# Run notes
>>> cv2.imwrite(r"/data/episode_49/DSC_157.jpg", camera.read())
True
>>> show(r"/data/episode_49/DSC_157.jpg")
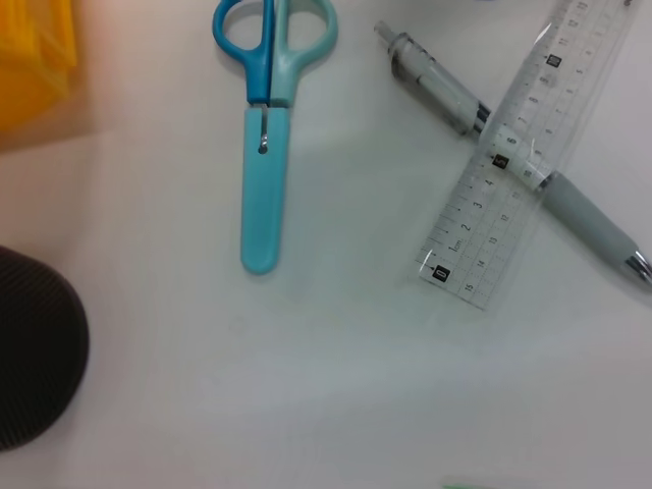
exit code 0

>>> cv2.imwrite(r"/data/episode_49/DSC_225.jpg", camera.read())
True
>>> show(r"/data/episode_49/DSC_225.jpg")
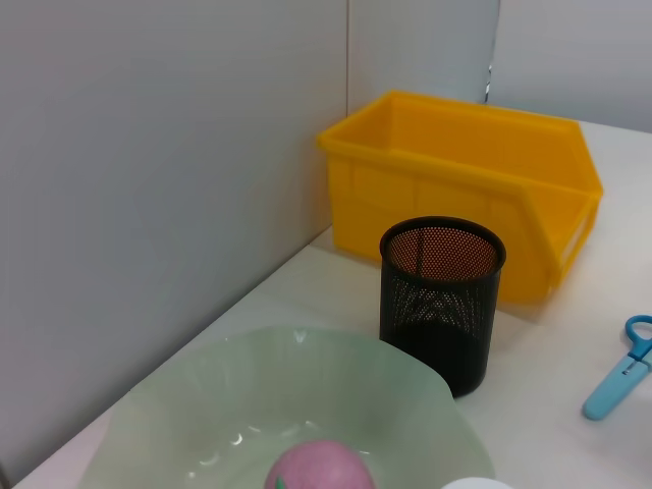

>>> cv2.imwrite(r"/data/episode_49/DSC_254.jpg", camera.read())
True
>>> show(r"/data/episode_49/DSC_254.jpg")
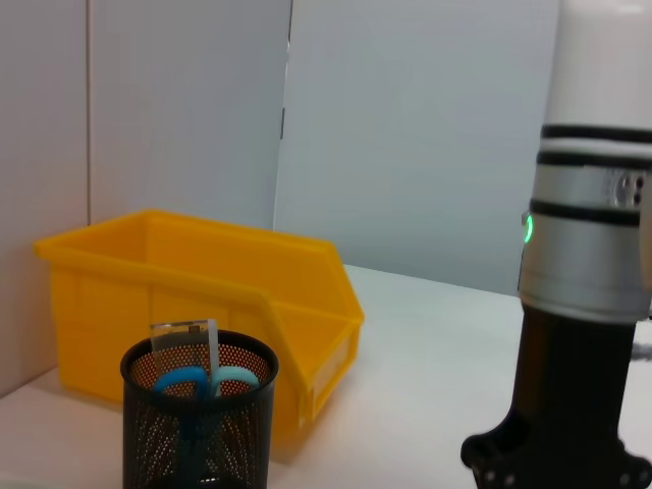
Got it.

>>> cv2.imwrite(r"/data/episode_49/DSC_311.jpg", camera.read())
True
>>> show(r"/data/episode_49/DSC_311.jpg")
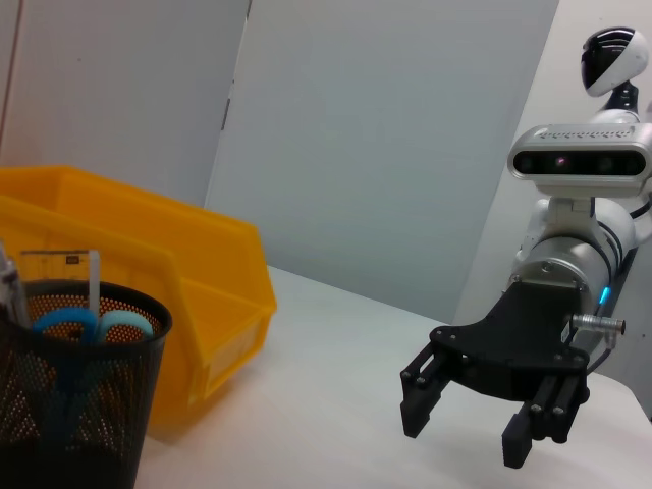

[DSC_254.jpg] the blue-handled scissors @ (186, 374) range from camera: 30 centimeters
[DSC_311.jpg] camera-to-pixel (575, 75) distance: 224 centimeters
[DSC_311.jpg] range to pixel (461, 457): 47 centimeters
